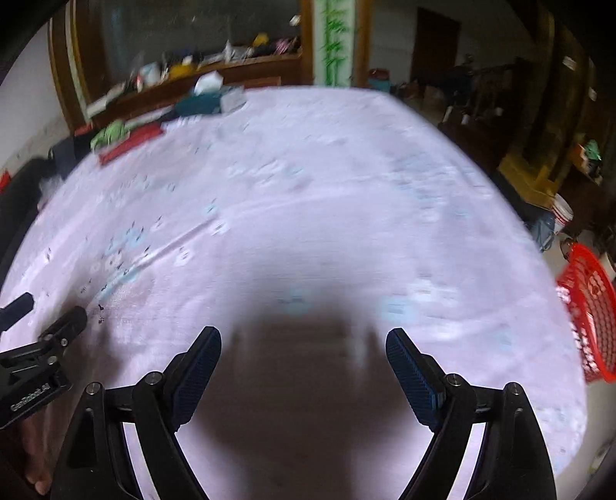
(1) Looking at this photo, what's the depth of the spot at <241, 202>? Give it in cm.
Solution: 21.5 centimeters
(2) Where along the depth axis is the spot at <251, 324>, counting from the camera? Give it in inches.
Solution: 5.6 inches
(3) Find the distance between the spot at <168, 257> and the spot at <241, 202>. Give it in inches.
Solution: 3.4 inches
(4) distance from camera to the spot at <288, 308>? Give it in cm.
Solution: 15.0 centimeters
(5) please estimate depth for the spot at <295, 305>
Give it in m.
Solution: 0.150 meters
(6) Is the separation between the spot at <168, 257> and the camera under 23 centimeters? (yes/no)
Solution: Yes
